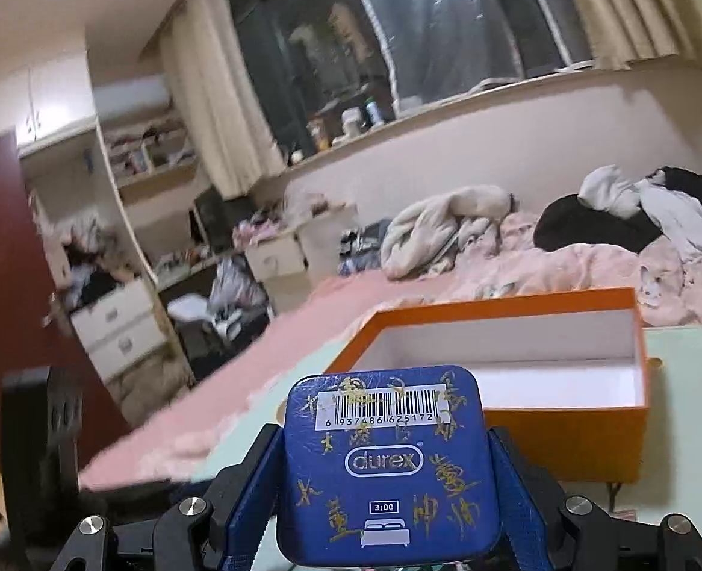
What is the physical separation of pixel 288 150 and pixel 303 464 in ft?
6.899

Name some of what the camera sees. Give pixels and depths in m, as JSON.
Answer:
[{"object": "open orange box", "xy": [559, 380], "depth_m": 0.255}, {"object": "blue tin", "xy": [388, 464], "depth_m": 0.092}]

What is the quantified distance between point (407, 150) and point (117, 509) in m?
1.567

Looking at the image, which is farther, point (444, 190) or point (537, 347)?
point (444, 190)

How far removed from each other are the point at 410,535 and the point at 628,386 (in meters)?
0.233

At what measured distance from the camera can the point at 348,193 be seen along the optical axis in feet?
5.829

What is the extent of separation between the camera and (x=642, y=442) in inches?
5.26

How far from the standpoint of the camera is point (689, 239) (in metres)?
0.642

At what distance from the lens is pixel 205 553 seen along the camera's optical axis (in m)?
0.057

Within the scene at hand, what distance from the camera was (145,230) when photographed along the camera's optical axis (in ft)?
6.952

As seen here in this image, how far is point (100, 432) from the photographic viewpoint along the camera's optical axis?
1333 mm

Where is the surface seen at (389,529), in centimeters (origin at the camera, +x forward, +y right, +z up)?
(8.0, 0.9, -6.2)

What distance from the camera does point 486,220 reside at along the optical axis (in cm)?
122.6

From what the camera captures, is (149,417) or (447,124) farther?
(149,417)

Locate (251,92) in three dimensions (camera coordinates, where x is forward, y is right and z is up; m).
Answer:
(1.882, -0.581, 1.125)

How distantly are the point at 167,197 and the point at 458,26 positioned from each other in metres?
2.039

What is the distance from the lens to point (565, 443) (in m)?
0.160
